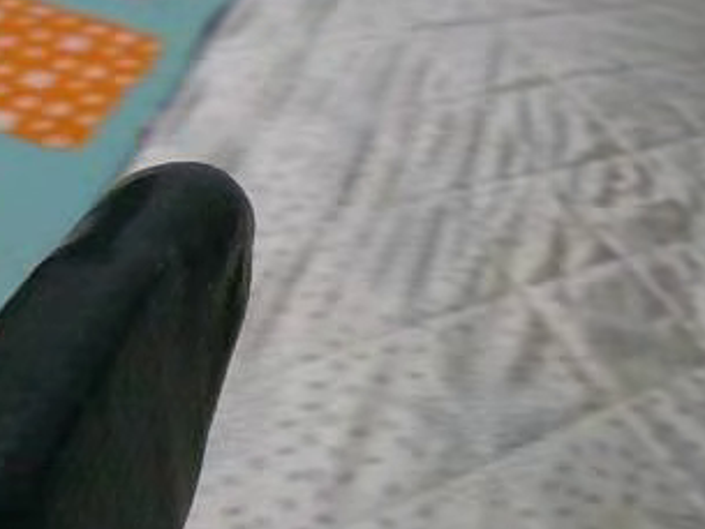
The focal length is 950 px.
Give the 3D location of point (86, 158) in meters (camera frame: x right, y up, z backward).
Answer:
(-0.157, 0.065, -0.595)

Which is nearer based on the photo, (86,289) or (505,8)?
(86,289)

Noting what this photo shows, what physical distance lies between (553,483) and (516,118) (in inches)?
12.58

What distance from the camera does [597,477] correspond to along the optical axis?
20.39 inches

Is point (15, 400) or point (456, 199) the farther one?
point (456, 199)

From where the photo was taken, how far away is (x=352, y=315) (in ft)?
1.836

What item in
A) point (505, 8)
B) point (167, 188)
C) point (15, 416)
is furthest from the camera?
point (505, 8)

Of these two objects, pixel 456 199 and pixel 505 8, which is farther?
pixel 505 8

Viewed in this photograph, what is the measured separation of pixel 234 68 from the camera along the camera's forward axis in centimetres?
69.5

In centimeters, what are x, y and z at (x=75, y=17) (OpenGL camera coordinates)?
(-19.3, 17.5, -68.7)

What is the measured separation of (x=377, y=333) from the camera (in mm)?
556

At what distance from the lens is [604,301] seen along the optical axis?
61.2 cm

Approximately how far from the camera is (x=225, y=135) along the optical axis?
2.113ft

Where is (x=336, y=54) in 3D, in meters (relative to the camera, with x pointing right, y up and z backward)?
(-0.011, 0.164, -0.734)

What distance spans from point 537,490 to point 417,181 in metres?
0.236

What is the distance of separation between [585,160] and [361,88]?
0.594 ft

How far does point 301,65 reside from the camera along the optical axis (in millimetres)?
714

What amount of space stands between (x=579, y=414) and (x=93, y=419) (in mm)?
503

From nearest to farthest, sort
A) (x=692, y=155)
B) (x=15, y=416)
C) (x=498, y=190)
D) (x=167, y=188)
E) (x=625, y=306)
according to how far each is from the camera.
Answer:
(x=15, y=416) < (x=167, y=188) < (x=625, y=306) < (x=498, y=190) < (x=692, y=155)

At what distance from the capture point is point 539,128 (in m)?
0.726

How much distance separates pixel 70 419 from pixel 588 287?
1.896ft

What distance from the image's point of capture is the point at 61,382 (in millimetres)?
68

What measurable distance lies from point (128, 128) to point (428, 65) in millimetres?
250
